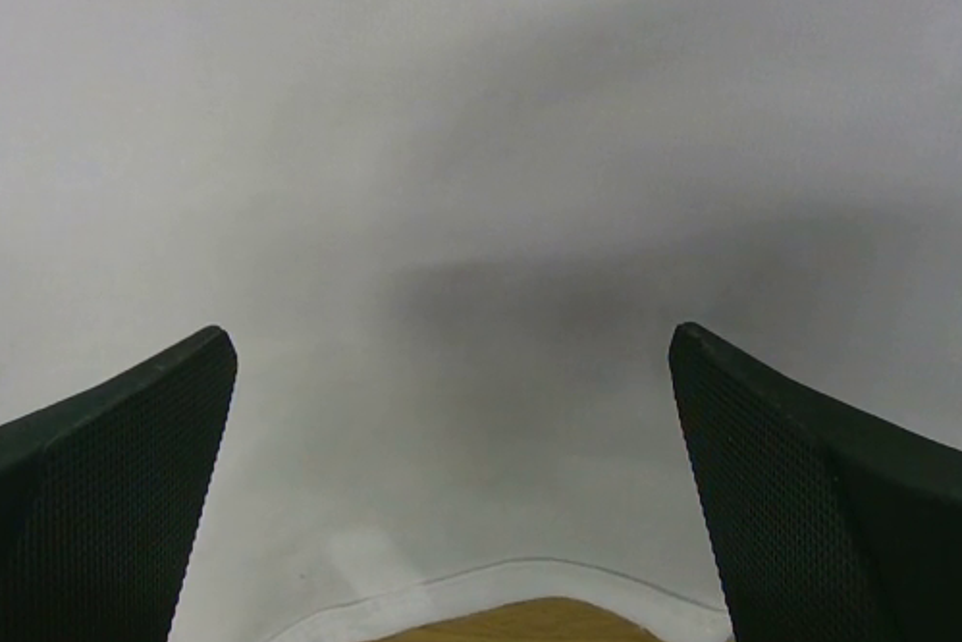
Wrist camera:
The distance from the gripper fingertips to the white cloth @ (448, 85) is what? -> About 59 millimetres.
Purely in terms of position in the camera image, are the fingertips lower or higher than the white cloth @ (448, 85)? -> Lower.
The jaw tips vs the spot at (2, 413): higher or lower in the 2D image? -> Higher.
